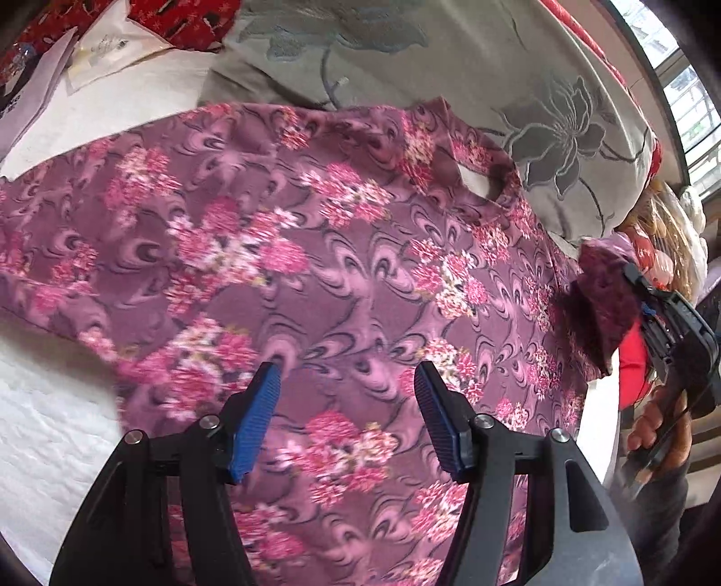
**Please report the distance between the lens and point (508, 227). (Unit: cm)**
24.2 centimeters

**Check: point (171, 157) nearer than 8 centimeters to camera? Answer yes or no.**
No

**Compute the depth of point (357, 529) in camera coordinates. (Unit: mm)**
121 millimeters

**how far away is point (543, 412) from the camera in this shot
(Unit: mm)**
201 millimeters

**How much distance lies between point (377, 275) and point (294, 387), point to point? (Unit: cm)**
8.4 centimeters

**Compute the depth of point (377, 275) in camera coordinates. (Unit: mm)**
173 millimeters

